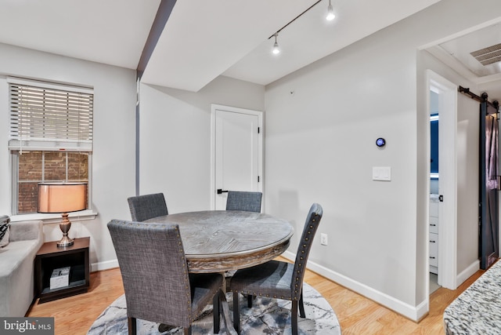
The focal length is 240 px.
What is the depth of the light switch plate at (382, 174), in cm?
223.4
